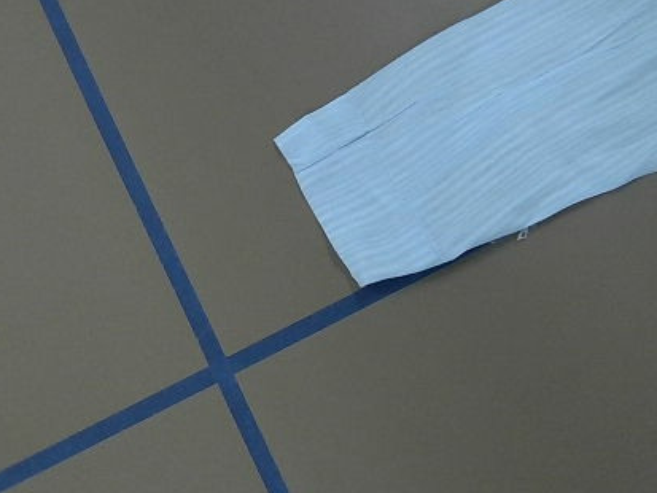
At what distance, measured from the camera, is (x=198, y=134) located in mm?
420

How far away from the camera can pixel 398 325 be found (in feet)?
1.342

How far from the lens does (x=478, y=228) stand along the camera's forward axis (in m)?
0.412

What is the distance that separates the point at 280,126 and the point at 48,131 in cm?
13.4

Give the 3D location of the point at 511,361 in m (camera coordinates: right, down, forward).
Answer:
(0.099, 0.062, 0.407)

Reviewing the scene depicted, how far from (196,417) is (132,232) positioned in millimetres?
107

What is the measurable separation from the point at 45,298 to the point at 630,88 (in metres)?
0.351

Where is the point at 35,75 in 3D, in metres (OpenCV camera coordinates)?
(-0.171, -0.100, 0.424)

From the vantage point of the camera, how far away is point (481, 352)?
40.8cm

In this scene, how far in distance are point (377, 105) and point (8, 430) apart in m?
0.270

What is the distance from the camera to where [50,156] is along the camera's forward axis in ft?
1.374

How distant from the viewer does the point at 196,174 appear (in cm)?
41.8

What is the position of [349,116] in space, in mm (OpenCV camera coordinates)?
(12, -74, 421)

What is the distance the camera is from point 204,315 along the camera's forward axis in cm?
40.9

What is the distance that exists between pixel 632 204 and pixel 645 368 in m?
0.090

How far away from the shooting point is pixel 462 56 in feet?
1.392

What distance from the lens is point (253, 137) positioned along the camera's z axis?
420mm

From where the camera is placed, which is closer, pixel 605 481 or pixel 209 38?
pixel 605 481

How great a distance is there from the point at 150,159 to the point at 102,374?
0.399 ft
